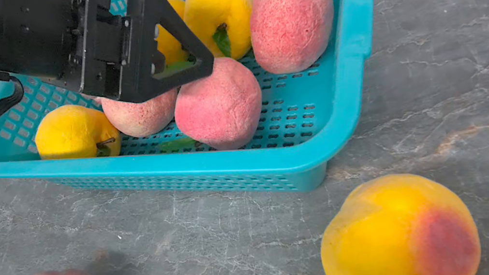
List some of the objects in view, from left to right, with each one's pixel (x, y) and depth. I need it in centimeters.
1. yellow peach: [67, 131]; 31.1 cm
2. pink peach: [145, 119]; 31.3 cm
3. pink peach: [221, 110]; 26.0 cm

